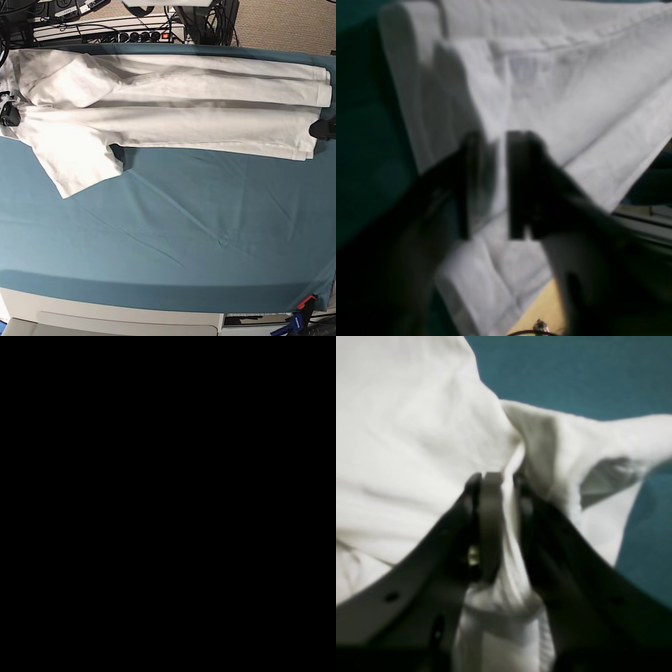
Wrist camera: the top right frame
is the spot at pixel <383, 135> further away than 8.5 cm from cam yes
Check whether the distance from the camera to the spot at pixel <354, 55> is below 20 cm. yes
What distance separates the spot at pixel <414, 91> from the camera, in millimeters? about 115 mm
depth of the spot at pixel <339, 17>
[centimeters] about 10.1 cm
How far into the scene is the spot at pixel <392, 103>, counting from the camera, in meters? about 0.116 m
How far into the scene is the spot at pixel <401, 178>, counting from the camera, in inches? about 4.8 in
